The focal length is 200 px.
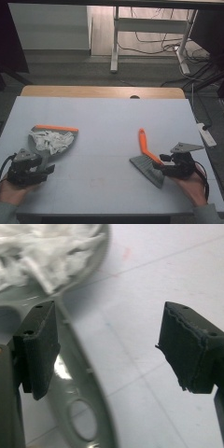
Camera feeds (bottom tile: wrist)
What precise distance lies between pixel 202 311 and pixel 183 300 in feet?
0.064

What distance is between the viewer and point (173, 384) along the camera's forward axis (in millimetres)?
156

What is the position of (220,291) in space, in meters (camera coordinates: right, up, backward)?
(0.107, 0.044, -0.208)

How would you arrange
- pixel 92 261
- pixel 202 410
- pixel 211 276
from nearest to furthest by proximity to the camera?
pixel 202 410 < pixel 92 261 < pixel 211 276

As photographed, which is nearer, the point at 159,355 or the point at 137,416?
the point at 137,416

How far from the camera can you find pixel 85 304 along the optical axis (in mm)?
168

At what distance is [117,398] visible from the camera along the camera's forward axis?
0.141 m

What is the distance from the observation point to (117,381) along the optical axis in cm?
14.7

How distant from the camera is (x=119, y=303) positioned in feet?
0.577

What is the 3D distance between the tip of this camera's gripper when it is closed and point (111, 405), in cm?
6.1

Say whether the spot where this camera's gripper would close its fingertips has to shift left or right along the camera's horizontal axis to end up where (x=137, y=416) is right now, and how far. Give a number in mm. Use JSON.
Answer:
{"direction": "right", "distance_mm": 21}

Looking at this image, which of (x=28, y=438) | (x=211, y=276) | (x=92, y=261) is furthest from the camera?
(x=211, y=276)

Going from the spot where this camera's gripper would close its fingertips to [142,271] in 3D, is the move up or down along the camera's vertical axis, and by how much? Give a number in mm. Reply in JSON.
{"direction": "up", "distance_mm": 58}

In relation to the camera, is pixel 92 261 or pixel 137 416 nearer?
pixel 137 416

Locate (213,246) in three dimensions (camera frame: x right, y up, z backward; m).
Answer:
(0.114, 0.100, -0.236)

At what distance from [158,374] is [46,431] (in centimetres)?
8.8

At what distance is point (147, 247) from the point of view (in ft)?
0.701

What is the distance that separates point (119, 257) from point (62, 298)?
0.247 feet

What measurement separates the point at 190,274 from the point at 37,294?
150 millimetres

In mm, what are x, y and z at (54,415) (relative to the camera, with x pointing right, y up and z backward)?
(-36, -51, -126)

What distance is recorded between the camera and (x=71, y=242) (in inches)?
6.60

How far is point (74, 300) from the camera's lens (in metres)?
0.167

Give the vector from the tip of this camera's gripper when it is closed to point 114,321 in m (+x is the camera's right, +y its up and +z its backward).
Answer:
(0.005, 0.007, -0.060)

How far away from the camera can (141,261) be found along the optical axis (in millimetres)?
204

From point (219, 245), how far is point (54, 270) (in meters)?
0.194

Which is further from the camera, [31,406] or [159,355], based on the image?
[159,355]

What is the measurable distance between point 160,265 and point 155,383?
119mm
